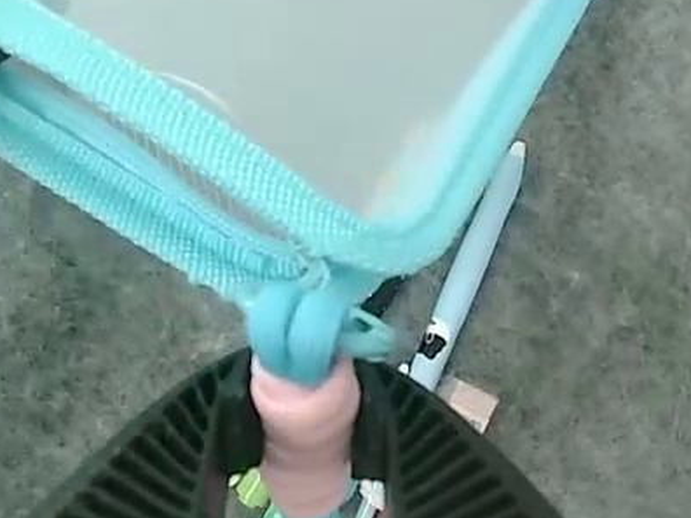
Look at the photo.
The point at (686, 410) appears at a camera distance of twenty-eight centimetres.
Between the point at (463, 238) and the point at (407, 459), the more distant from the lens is the point at (463, 238).
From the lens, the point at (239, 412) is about twelve centimetres away.
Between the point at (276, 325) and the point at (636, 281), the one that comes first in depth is the point at (276, 325).
